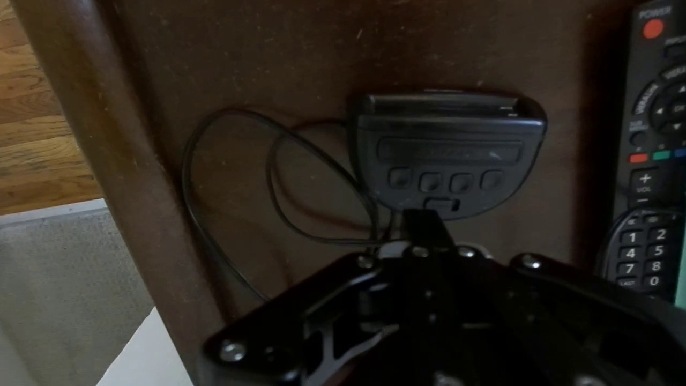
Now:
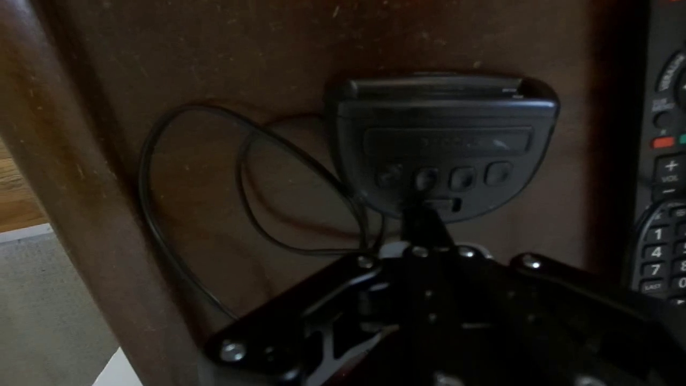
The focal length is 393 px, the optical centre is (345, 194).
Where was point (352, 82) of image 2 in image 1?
[371, 97]
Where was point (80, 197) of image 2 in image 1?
[134, 185]
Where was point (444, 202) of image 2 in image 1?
[445, 203]
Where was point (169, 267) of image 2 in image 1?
[203, 249]
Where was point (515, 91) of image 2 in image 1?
[511, 109]
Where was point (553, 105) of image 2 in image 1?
[541, 124]
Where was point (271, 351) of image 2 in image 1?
on the gripper
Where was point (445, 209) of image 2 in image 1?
[446, 208]
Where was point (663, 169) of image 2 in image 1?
[637, 181]
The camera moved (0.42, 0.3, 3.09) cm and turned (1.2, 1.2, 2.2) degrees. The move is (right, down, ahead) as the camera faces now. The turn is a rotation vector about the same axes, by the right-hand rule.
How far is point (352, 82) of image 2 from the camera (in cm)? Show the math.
Same point in image 1: (371, 97)
Lens distortion: small
With the camera's turn undone = (371, 97) rotated by (-1.2, -1.2, -2.2) degrees = (359, 105)
Disparity in y = 105 - 82 = 23 px
Pixels from centre = 105 - 194 = -89 px
Depth = (focal length * move down - pixels from centre * move ahead) / disparity = (393 * 0.3 - (-89) * 3.09) / 23 = (117.9 - (-275.01)) / 23 = 392.91 / 23 = 17.1 cm
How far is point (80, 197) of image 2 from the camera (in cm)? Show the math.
Same point in image 1: (134, 185)
Lens distortion: small
With the camera's turn undone = (134, 185) rotated by (-1.2, -1.2, -2.2) degrees = (123, 202)
Disparity in x = 123 - 80 = 43 px
Pixels from centre = 123 - 345 = -222 px
Depth = (focal length * move right - pixels from centre * move ahead) / disparity = (393 * 0.42 - (-222) * 3.09) / 43 = (165.06 - (-685.98)) / 43 = 851.04 / 43 = 19.8 cm
